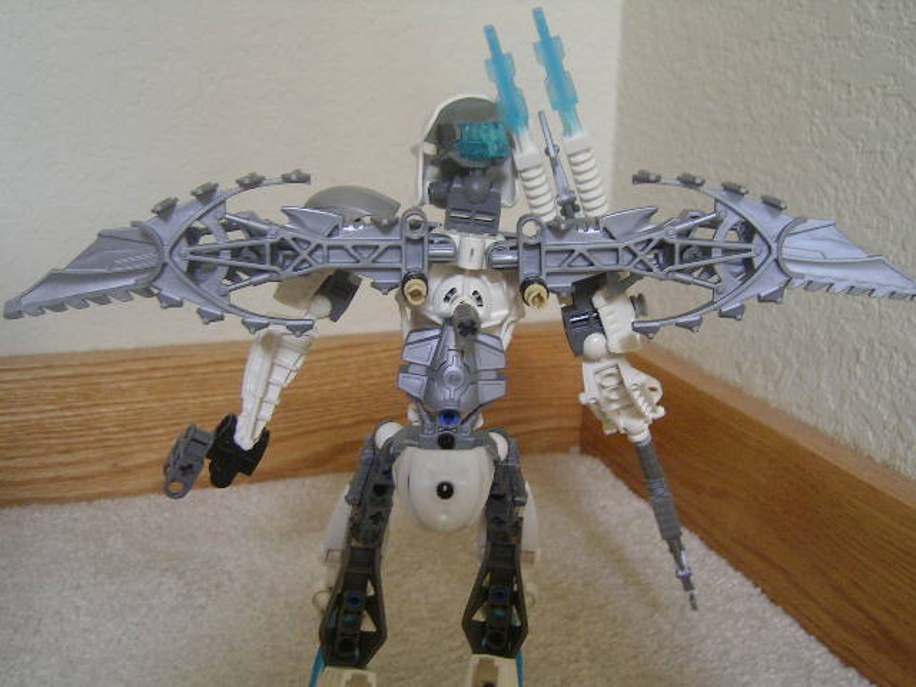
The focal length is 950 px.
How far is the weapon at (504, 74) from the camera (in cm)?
30.4
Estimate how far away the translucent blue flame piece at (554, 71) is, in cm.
29.9
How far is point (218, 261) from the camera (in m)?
0.28
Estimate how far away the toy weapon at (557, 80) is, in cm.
29.9
